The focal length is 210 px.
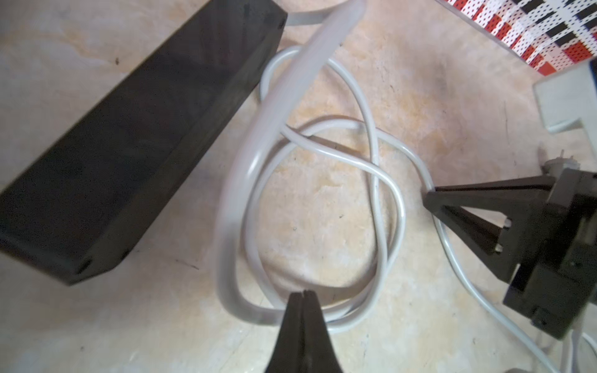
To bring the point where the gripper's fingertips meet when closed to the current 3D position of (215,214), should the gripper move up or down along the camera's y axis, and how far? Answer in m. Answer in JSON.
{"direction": "up", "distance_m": 0.032}

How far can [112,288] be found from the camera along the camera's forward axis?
110 mm

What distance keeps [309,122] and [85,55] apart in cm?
14.4

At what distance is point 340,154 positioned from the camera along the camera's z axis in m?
0.17

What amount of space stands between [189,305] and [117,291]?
0.04m

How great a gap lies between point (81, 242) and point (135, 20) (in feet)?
0.45

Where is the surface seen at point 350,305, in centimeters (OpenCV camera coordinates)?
(3.7, 8.6, 15.9)

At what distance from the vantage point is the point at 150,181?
8.8cm

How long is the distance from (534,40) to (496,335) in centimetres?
48.4

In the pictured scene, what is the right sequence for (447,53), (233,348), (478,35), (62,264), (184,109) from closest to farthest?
(62,264), (184,109), (233,348), (447,53), (478,35)

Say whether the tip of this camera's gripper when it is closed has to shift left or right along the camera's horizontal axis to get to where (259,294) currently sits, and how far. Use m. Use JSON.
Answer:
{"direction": "left", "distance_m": 0.028}

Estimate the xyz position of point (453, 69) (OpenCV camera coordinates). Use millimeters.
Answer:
(197, -140, 272)

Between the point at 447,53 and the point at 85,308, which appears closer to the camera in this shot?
the point at 85,308

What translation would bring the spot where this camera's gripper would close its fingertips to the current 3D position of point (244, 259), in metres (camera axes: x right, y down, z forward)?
(-0.038, -0.004, 0.042)

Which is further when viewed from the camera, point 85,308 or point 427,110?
point 427,110

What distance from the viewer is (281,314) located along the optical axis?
0.392 ft

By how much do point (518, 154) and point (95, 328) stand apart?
47.7 centimetres

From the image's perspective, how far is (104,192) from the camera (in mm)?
80

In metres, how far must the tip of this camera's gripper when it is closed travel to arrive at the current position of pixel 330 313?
0.07

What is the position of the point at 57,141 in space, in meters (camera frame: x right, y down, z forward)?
(-0.090, -0.015, 0.077)

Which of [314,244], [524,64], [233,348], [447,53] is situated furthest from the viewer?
[524,64]

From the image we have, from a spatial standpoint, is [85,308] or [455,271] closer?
[85,308]

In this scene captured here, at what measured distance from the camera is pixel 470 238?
0.589 feet

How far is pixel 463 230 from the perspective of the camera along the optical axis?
0.18 meters

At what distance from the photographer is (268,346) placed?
0.14 m

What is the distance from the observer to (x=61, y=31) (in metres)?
0.12

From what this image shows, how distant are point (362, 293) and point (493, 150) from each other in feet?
0.88
